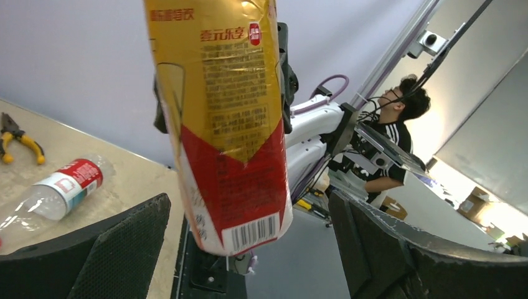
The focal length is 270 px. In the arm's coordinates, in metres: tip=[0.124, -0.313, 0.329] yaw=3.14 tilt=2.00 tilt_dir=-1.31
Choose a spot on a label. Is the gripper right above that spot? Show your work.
Label: pixel (76, 180)
Going straight down, the gripper lands at: (254, 195)
Offset right in the picture ≈ -0.201 m
Offset up in the picture ≈ 0.255 m
Picture right, in the arm's axes = (cos(yaw), sin(yaw)) = (cos(3.14), sin(3.14)) = (-1.000, 0.002)
Picture up, in the arm's axes = (-sin(yaw), cos(yaw)) = (-0.002, -1.000)
Move = offset right × picture right + offset up × picture up = -0.201 × (-1.000, 0.002) + 0.255 × (-0.002, -1.000) = (0.200, -0.255) m
Goal = tip + move = (0.124, -0.313) + (0.200, -0.255) = (0.324, -0.568) m
Distance to move = √(0.200² + (-0.255)²) = 0.324 m
Lined up (within 0.02 m)? 0.324 ≥ 0.02, so no
